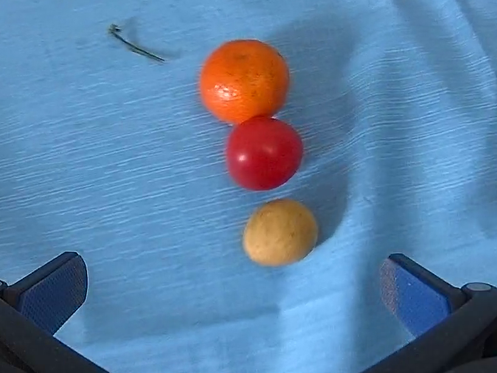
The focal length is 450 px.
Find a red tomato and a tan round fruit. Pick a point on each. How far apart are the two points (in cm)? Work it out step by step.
Red tomato: pixel (264, 153), depth: about 17.1 cm
Tan round fruit: pixel (280, 232), depth: about 16.3 cm
Gap in the image plane: about 2.9 cm
Depth gap = 17.1 - 16.3 = 0.8 cm
Distance = sqrt(gap in the image plane^2 + depth gap^2) = sqrt(2.9^2 + 0.8^2) = 3.0 cm
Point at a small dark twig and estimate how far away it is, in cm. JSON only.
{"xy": [135, 48], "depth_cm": 21.1}
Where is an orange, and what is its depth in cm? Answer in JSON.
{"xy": [244, 80], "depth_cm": 17.6}
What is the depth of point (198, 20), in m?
0.215
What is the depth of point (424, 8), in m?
0.209
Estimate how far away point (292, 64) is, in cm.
20.4
